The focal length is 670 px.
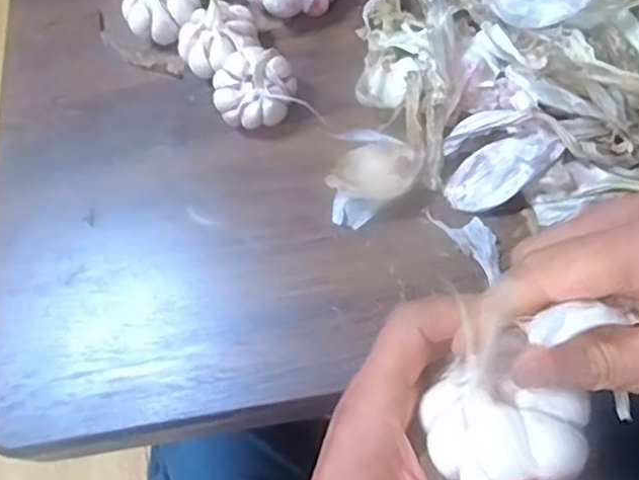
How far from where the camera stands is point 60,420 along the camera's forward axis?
37.6 cm

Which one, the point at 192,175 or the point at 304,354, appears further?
the point at 192,175

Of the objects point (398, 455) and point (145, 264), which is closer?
point (398, 455)

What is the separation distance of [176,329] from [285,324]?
0.202 feet

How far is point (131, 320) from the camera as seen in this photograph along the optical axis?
1.290ft

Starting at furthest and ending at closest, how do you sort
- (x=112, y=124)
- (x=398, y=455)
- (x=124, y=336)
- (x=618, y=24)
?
(x=112, y=124) → (x=124, y=336) → (x=618, y=24) → (x=398, y=455)

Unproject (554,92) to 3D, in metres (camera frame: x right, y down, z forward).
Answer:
(0.132, -0.083, 0.364)

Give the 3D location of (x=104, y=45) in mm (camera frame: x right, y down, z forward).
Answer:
(-151, -138, 474)

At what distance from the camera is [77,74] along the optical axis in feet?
1.54

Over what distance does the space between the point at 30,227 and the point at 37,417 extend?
11.6 centimetres

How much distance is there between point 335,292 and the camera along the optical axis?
38.1 cm

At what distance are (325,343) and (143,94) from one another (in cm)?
21.1

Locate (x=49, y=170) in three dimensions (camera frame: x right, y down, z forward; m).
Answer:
(-0.172, -0.045, 0.438)

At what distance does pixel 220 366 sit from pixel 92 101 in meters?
0.21

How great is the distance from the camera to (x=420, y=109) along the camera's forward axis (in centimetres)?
38.0

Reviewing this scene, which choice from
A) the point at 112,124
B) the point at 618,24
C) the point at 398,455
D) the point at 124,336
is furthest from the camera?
the point at 112,124

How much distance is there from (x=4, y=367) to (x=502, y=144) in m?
0.31

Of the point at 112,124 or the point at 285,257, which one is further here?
the point at 112,124

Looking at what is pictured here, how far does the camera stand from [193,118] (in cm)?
43.7

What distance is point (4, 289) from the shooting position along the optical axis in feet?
1.36

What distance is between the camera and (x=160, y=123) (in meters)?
0.44

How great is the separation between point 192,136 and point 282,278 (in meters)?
0.12

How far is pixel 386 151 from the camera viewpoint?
398mm
